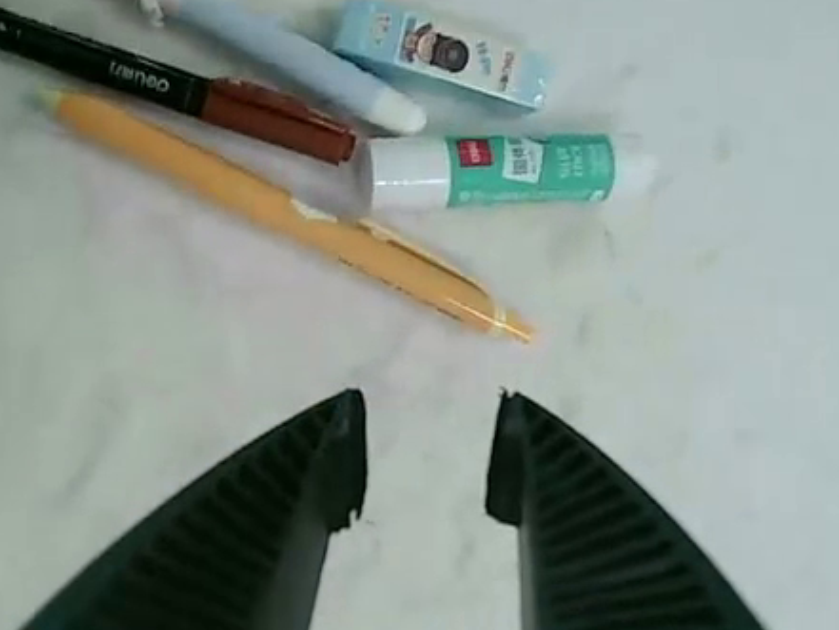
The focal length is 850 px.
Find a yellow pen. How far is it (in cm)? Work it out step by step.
Position in the image: (286, 210)
Edges: (42, 95), (532, 327)
Size in pixels = √((532 - 42)² + (327 - 95)²) = 542 px
Real size ≈ 15.6 cm
Distance = focal length · real size / size in pixels = 850 · 15.6 / 542 = 24.5 cm
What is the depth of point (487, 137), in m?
0.26
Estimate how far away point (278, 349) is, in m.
0.25
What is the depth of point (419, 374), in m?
0.26
